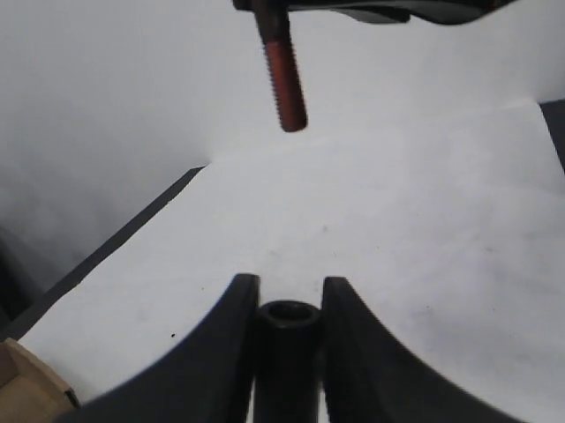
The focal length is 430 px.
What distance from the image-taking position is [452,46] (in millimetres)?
649

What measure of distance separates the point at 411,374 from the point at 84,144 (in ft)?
3.41

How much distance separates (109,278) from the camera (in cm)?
59.6

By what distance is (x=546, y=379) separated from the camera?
261 mm

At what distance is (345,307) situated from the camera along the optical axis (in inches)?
3.81

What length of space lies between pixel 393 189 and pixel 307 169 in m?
0.19

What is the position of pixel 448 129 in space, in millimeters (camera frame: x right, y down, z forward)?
(236, -91, 626)

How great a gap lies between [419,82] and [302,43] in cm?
19.8

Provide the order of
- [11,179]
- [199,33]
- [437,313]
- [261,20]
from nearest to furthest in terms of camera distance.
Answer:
[261,20] < [437,313] < [199,33] < [11,179]

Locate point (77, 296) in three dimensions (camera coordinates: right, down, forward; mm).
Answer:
(-272, 138, 581)

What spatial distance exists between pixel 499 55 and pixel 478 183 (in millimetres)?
271

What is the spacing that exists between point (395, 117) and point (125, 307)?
0.51 metres

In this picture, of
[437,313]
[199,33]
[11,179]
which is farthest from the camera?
[11,179]

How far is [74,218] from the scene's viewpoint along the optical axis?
1147 millimetres

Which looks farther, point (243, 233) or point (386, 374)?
point (243, 233)

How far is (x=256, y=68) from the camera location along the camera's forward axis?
76.3 cm

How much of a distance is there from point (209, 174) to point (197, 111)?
0.12m

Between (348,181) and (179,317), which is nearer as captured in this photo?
(179,317)

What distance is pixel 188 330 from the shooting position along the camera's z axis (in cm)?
42.7

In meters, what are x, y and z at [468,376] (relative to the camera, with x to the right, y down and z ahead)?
(0.118, 0.118, 0.280)

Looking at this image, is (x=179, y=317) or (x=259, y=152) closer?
(x=179, y=317)

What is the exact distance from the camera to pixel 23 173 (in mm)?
1108

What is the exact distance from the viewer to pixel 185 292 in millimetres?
493
